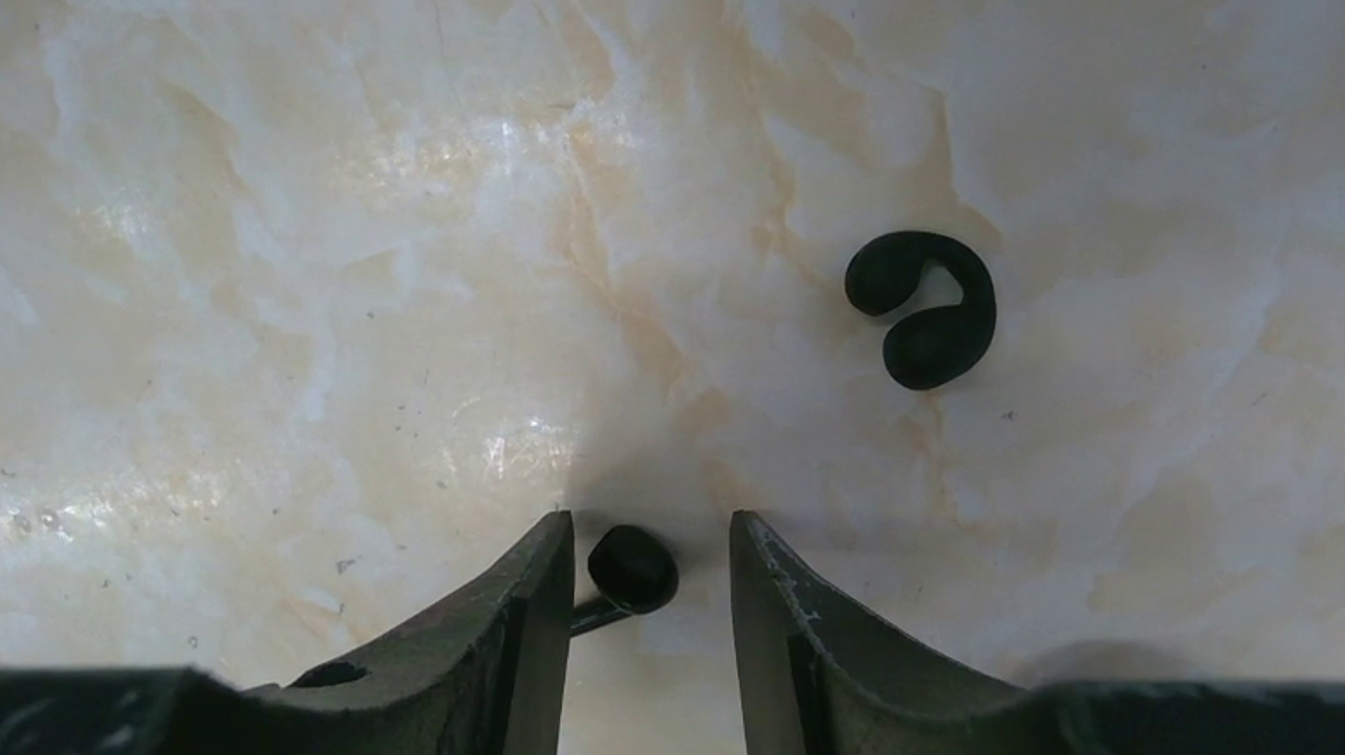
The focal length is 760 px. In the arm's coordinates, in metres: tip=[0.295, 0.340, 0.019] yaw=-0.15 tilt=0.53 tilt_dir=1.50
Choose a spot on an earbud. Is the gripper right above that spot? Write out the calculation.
Earbud: pixel (935, 343)
Spot straight below the gripper: (653, 518)
Gap right in the image ≈ 0.047 m
Gap up in the image ≈ 0.041 m
Image right, in the arm's axes = (cos(yaw), sin(yaw)) = (cos(-0.15), sin(-0.15)) = (0.989, -0.149)
Image up, in the arm's axes = (-sin(yaw), cos(yaw)) = (0.149, 0.989)
Move = gap right · image right + gap up · image up = 0.047 · (0.989, -0.149) + 0.041 · (0.149, 0.989) = (0.053, 0.034) m
Goal = tip + move = (0.295, 0.340) + (0.053, 0.034) = (0.348, 0.374) m
Distance to move = √(0.053² + 0.034²) = 0.063 m
Lined up (within 0.02 m)? 0.063 ≥ 0.02, so no
